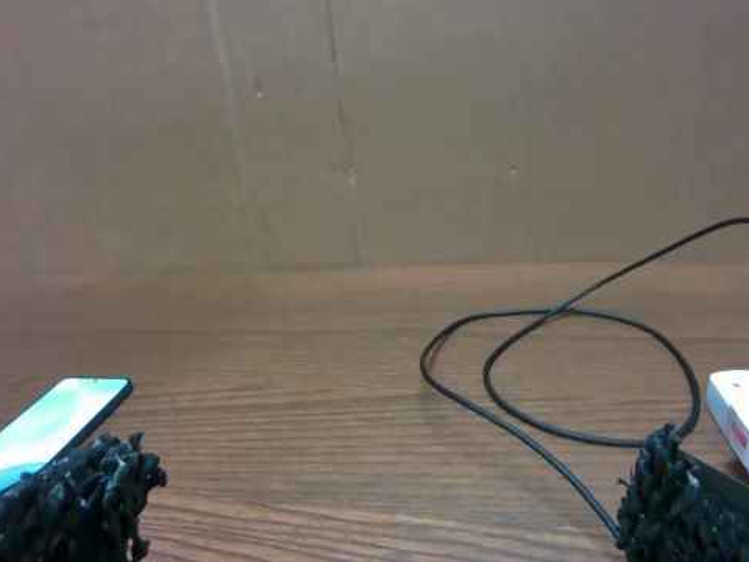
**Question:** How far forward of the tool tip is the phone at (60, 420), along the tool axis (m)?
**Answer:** 0.251 meters ahead.

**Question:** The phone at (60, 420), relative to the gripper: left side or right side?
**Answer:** Left for the phone at (60, 420).

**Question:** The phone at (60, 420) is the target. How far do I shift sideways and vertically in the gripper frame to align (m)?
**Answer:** It's 0.271 meters to the left and 0.204 meters down.

